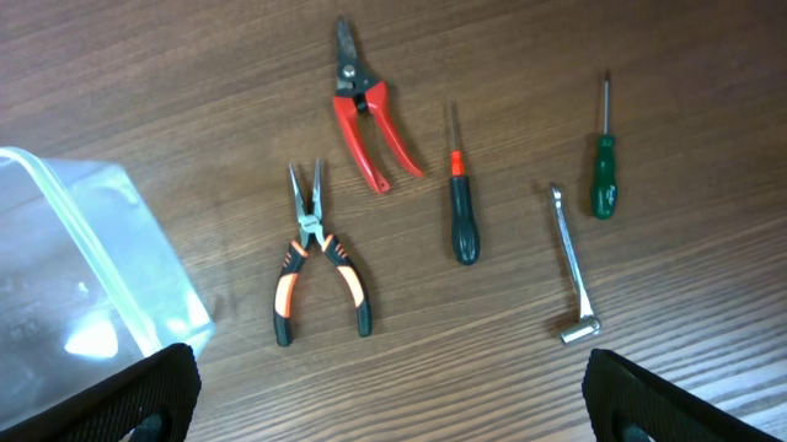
If the right side of the image is trimmed away right up to the gripper, is the screwdriver near (605, 186) removed?
yes
Is a small rightward camera yaw a good way to centre the screwdriver near (605, 186)?
yes
Cutting away the image from the bottom up, is the pliers near (362, 90) gone before the screwdriver near (605, 186)?
no
After turning the picture upside down, would the pliers near (362, 90) end up nearer the bottom edge than the screwdriver near (605, 186)?
yes
